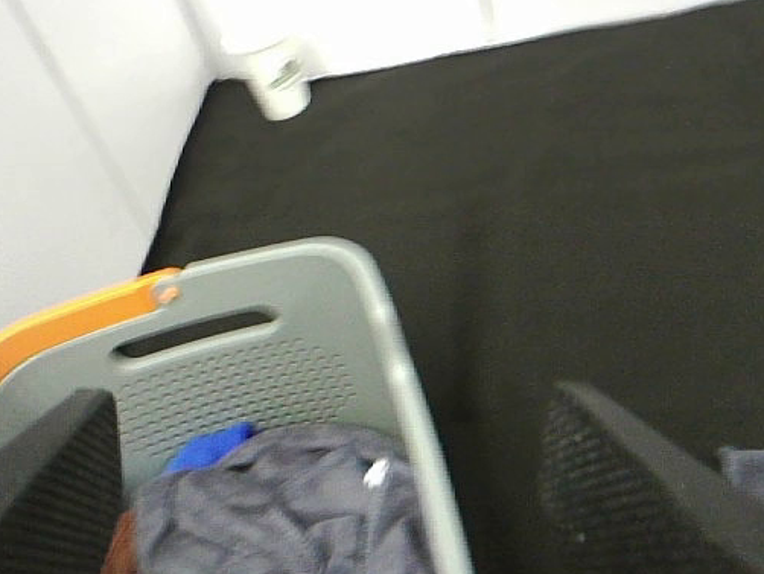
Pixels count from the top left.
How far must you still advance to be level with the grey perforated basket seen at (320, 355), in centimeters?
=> 34.9
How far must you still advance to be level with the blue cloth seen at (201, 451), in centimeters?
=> 35.1
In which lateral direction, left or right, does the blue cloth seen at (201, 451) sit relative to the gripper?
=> left
